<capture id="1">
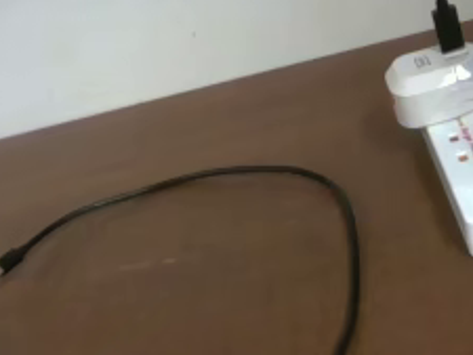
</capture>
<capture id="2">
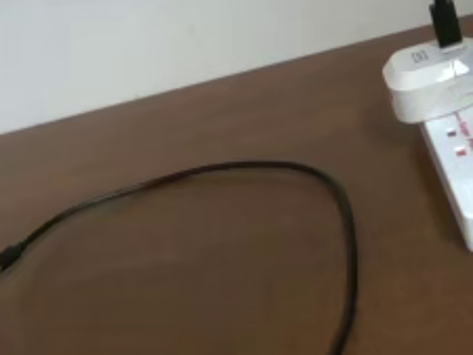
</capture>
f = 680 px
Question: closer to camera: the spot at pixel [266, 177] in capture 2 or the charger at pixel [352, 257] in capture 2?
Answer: The charger at pixel [352, 257] in capture 2.

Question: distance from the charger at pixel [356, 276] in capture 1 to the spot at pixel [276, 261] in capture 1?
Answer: 5.3 centimeters.

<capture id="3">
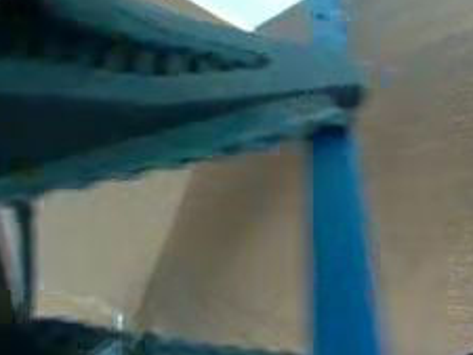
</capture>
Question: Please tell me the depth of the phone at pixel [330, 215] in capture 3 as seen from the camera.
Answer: 8.5 centimeters.

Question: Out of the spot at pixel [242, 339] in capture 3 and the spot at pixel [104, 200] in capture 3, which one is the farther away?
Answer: The spot at pixel [104, 200] in capture 3.

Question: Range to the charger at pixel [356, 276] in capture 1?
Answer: 36.4 centimeters.

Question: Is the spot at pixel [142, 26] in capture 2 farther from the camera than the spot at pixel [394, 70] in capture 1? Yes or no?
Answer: Yes.

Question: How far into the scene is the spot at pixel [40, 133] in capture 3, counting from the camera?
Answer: 9.0 centimeters.

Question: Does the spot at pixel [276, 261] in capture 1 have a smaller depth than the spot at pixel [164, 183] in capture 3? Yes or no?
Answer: Yes.

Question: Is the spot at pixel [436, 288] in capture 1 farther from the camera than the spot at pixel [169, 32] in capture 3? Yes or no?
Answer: Yes.

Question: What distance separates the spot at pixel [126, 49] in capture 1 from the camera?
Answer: 62.5 centimeters.

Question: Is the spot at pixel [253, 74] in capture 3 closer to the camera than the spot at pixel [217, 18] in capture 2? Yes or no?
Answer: Yes.

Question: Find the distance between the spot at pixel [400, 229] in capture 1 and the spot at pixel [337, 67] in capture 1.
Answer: 23.9 centimeters.

